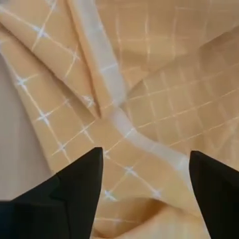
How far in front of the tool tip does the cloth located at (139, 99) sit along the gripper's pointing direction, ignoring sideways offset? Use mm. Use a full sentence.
Measured along the approach axis, the fingertips are short of the cloth located at (139, 99) by 149 mm.
